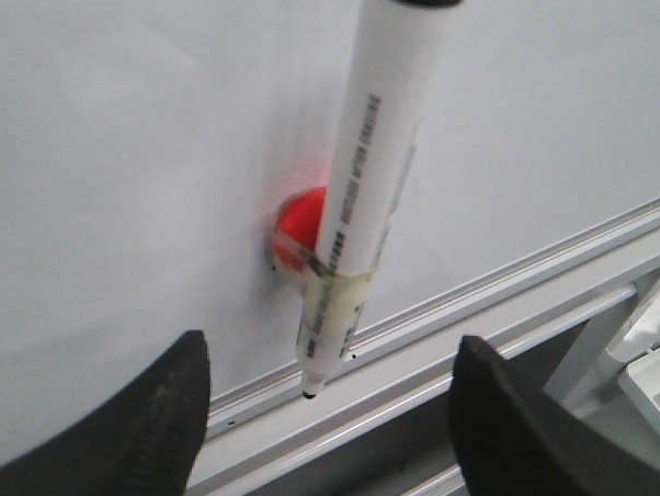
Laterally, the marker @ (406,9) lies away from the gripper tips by 1 centimetre right.
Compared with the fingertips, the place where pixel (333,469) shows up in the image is lower.
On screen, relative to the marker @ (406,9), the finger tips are lower.
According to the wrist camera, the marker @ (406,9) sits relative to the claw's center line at 7 centimetres up.
